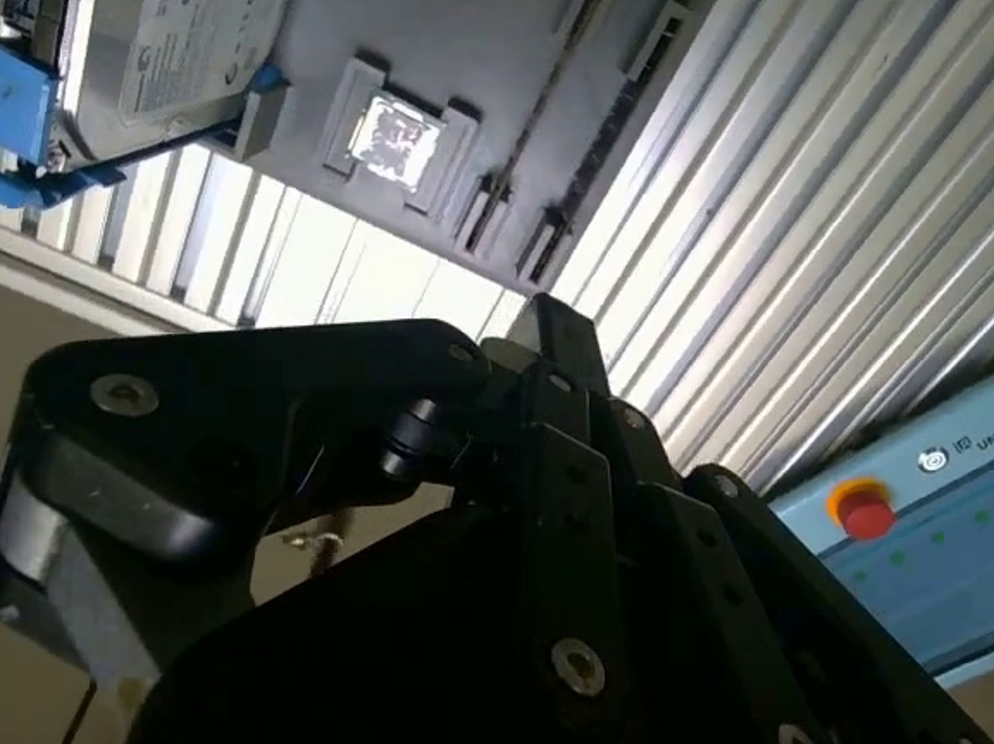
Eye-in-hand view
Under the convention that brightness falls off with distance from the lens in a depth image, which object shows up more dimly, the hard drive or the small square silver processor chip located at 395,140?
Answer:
the small square silver processor chip
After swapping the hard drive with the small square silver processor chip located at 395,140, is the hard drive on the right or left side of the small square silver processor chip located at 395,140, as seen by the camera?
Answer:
right
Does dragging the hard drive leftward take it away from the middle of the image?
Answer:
yes
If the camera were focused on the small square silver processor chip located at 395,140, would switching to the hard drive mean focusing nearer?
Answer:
yes
